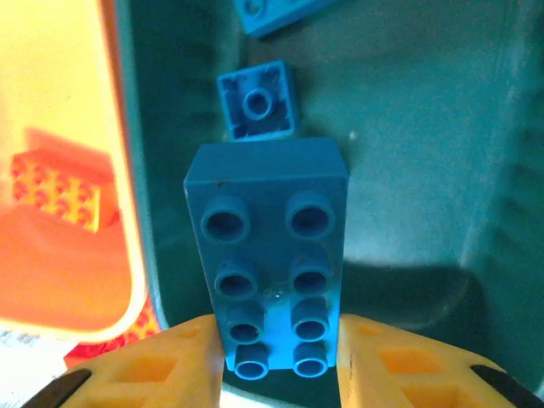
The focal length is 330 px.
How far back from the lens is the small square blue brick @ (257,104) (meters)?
0.159 m or so.
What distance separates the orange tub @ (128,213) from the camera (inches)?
Close to 5.5 in.
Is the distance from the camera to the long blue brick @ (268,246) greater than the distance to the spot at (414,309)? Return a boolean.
False
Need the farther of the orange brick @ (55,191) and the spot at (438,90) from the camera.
The orange brick @ (55,191) is the farther one.
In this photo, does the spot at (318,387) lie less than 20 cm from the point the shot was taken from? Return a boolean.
True
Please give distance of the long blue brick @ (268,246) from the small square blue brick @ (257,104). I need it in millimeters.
Approximately 105 mm.
